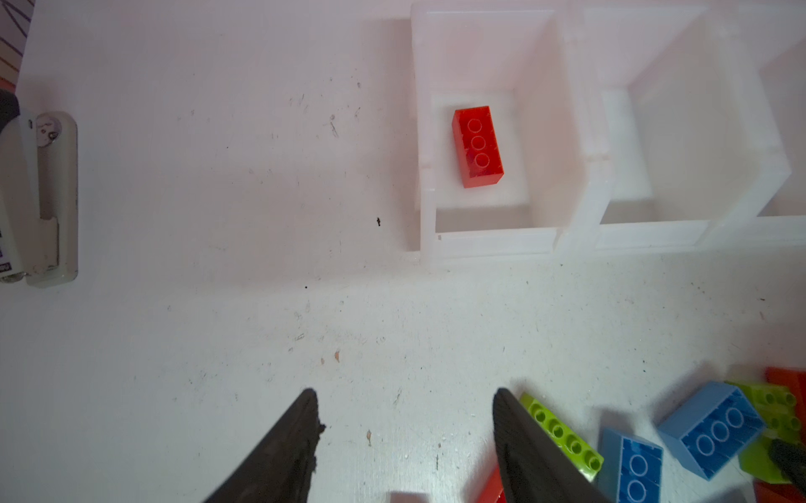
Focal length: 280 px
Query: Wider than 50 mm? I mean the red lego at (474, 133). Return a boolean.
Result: False
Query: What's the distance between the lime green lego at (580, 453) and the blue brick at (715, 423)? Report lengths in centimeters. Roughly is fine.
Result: ~11 cm.
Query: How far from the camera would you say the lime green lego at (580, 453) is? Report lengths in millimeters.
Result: ~206 mm.
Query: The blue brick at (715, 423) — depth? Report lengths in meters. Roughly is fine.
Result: ~0.21 m.
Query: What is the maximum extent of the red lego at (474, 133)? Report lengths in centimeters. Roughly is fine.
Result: ~7 cm.
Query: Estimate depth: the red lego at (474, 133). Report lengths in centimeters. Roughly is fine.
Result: ~25 cm.
